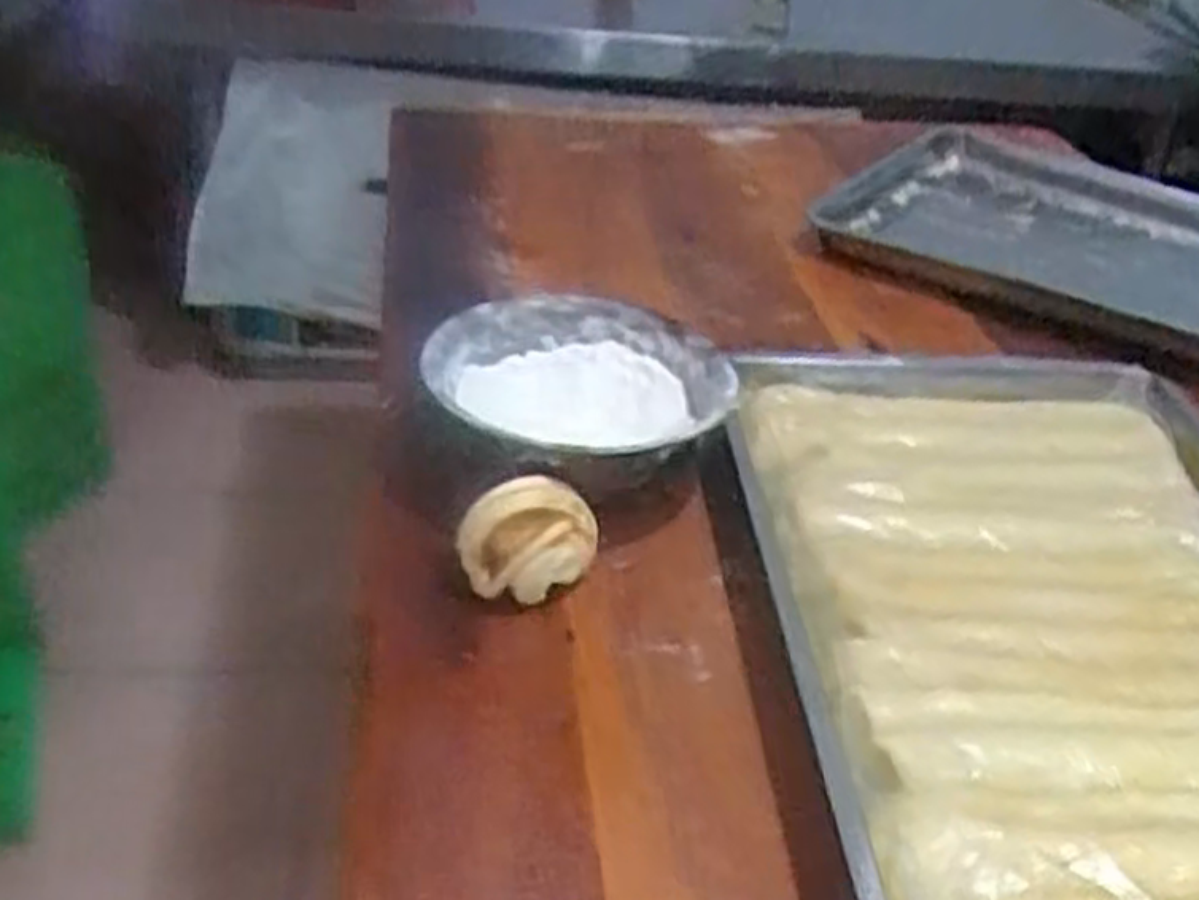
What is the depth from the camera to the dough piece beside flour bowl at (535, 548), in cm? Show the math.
Edge pixels: (454, 540), (598, 540)
Actual size across the view ≈ 9.2 cm
Size in the image = 598 - 454 = 144 px
Focal length ≈ 1190 px
Depth = focal length × actual size / size in the image = 1190 × 9.2 / 144 = 76.0 cm
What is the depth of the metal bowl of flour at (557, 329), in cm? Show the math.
Edge pixels: (419, 355), (720, 423)
Actual size across the view ≈ 22.6 cm
Size in the image = √((720 - 419)² + (423 - 355)²) = 309 px
Depth = focal length × actual size / size in the image = 1190 × 22.6 / 309 = 87.0 cm
